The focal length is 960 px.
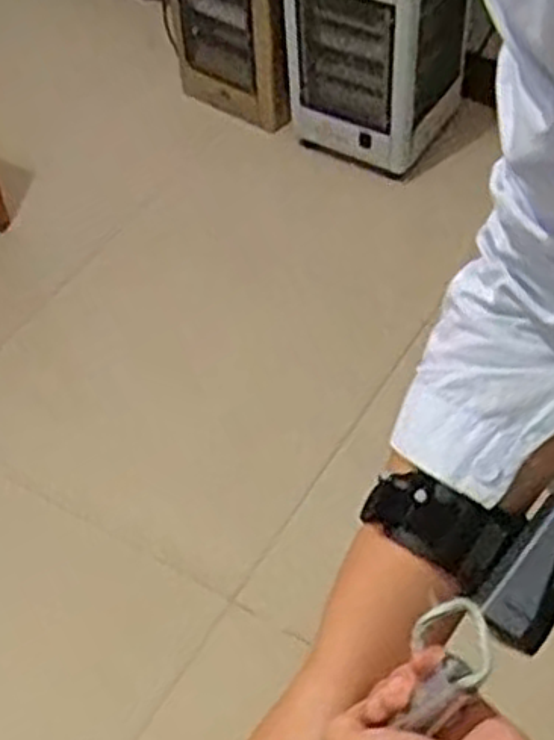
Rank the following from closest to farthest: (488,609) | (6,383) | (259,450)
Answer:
(488,609)
(6,383)
(259,450)

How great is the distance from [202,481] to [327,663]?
4.154ft

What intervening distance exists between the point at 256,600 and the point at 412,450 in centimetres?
84.2

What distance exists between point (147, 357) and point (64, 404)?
0.572 ft

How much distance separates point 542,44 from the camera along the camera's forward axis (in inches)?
11.62

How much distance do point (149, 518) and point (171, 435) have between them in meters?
0.171

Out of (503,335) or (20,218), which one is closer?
(503,335)

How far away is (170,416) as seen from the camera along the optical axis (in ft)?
5.637

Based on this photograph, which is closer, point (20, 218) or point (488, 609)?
point (488, 609)

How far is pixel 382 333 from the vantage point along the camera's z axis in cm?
186.6

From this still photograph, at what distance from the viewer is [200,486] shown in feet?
5.543

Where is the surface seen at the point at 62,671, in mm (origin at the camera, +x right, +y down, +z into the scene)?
(-285, 401, 1253)

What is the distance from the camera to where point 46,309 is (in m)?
1.603

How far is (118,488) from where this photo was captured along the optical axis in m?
1.620

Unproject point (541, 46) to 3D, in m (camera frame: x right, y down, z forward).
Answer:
(0.081, -0.098, 0.298)

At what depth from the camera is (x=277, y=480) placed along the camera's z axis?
1773mm

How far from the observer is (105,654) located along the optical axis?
126.4 centimetres

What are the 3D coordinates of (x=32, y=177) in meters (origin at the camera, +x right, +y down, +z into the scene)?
(-0.442, -0.345, 1.770)

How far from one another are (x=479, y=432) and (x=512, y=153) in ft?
0.469

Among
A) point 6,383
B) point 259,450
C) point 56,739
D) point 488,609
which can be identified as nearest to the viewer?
point 488,609

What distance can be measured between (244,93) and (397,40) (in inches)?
14.29

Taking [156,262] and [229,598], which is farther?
[156,262]

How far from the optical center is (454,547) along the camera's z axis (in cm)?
43.6
